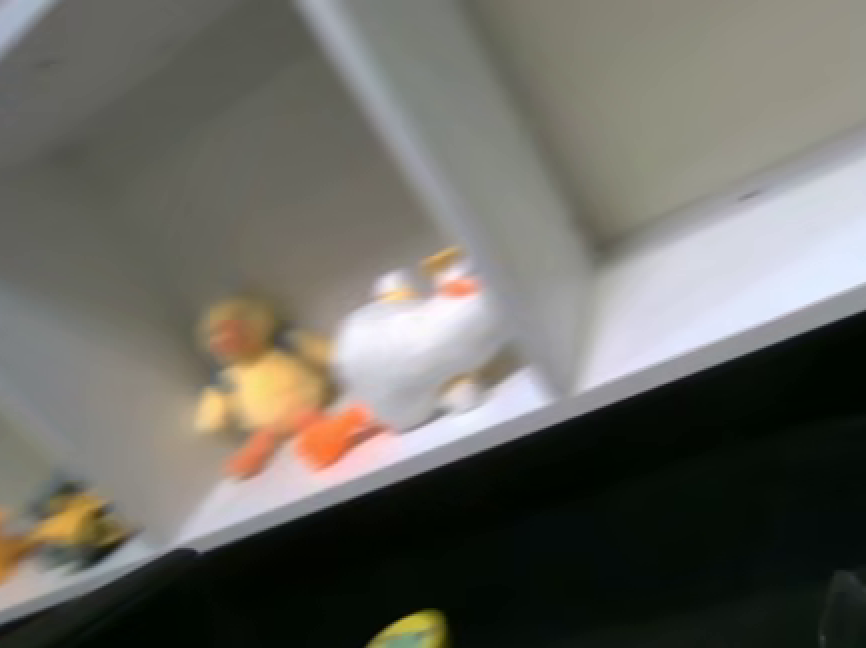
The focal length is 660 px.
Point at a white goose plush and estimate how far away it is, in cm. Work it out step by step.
Location: (417, 343)
Edge pixels: (387, 277), (442, 410)
Apparent span = sqrt((442 - 387)^2 + (410 - 277)^2) = 144 px
Real span ≈ 8.6 cm
Depth = focal length * real span / apparent span = 660 * 8.6 / 144 = 39.4 cm
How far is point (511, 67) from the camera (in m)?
0.43
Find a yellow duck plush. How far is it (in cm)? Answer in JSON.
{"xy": [265, 399], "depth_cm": 48.2}
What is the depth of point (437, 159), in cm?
29.2
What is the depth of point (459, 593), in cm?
39.8
